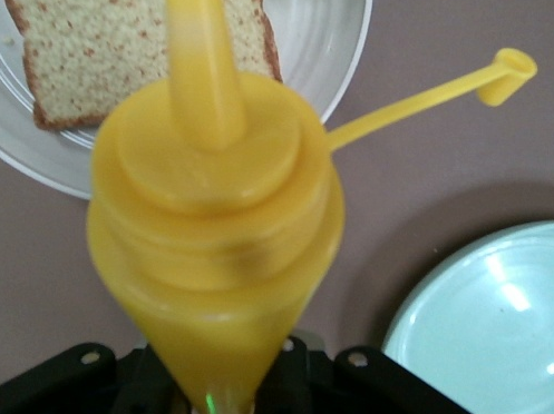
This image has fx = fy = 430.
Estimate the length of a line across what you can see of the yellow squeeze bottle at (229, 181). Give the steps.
Actual size: about 4.9 cm
Edge pixels: (98, 135), (342, 221)
Size in pixels = sqrt((342 - 98)^2 + (221 - 135)^2) = 259 px
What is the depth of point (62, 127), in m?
0.200
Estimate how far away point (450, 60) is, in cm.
22.6
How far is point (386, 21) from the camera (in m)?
0.217
